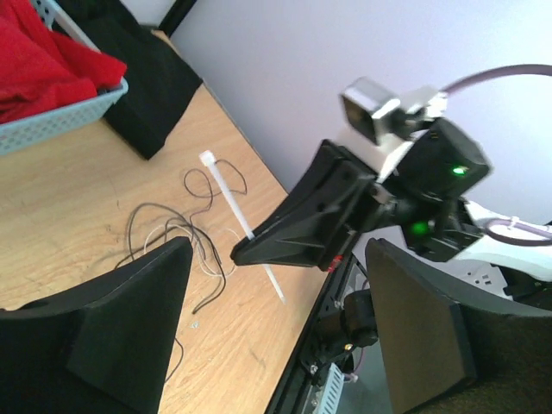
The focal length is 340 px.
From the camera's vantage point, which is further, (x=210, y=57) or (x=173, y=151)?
(x=210, y=57)

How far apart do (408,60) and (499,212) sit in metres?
0.390

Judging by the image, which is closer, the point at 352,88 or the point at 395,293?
the point at 395,293

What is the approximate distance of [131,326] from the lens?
9.0cm

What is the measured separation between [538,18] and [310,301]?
0.676 m

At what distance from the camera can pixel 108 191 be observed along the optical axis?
495 mm

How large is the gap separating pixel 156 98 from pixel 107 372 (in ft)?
2.141

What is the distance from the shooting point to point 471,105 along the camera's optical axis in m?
0.688

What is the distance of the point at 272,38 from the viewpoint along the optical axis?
79.2 centimetres

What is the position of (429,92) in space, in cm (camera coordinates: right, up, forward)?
(11.5, 8.6, 25.2)

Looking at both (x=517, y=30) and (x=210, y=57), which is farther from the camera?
(x=210, y=57)

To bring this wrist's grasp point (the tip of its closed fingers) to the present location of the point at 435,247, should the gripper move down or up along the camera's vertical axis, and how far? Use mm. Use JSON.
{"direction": "down", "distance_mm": 23}

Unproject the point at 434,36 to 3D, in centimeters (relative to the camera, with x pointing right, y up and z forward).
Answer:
(31.6, 34.3, 67.0)

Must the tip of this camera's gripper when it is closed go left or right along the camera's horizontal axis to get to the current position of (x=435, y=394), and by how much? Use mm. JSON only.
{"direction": "right", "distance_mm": 45}

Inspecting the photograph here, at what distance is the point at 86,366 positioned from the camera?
0.229ft

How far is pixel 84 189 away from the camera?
1.542 ft

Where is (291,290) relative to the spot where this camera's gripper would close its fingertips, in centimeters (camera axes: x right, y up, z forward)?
(3.6, -14.9, 53.3)

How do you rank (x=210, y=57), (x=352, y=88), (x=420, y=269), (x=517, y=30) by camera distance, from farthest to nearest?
(x=210, y=57)
(x=517, y=30)
(x=352, y=88)
(x=420, y=269)

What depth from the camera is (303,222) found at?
28.0cm

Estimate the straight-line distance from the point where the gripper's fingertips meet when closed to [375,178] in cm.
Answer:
16.3

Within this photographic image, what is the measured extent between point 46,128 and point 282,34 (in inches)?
21.84

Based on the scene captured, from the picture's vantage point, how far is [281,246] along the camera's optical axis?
291 millimetres

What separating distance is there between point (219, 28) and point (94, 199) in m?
0.571

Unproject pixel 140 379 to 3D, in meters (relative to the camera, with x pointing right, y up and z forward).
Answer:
(-0.039, -0.049, 0.096)

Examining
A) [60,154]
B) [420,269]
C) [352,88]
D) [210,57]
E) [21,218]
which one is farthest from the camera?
[210,57]

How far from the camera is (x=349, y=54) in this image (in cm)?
74.2

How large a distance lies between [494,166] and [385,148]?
0.584 m
